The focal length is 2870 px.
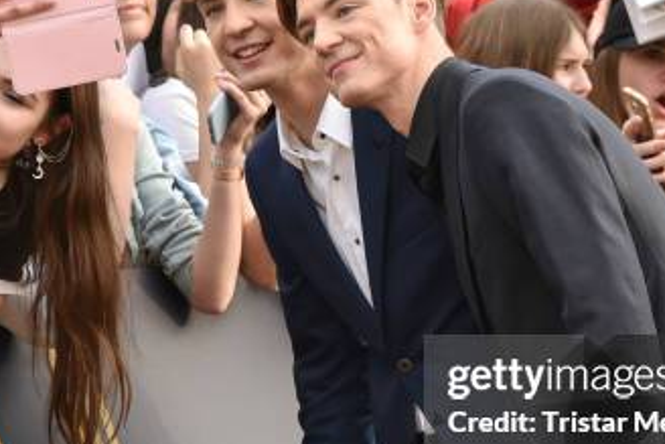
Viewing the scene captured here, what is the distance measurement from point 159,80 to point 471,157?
8.39ft

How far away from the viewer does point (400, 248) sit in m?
5.93

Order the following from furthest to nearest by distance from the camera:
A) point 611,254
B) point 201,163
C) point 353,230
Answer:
1. point 201,163
2. point 353,230
3. point 611,254

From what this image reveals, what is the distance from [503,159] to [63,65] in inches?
32.9

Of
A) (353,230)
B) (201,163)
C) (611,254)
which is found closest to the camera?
(611,254)

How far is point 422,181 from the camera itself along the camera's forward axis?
5667 mm

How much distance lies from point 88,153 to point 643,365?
5.18ft

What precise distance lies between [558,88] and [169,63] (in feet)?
8.51

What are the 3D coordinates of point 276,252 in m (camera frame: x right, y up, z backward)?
(-0.12, -0.07, -6.34)

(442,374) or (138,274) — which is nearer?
(442,374)

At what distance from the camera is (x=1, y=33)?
5.23 meters

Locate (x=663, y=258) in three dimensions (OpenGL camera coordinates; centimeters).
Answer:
(62, -7, -536)

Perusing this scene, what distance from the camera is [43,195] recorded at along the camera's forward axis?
6294 mm

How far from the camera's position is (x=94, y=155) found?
630cm

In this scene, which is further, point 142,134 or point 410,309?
point 142,134

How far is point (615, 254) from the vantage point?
17.0ft

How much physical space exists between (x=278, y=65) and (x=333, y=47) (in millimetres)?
640

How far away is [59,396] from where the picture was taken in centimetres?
645

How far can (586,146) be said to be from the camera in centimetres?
531

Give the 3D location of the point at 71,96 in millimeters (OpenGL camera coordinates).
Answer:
(-565, 273, -6238)

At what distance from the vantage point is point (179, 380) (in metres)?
7.01

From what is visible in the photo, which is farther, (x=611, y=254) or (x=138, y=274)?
(x=138, y=274)

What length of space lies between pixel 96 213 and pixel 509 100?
4.18 ft
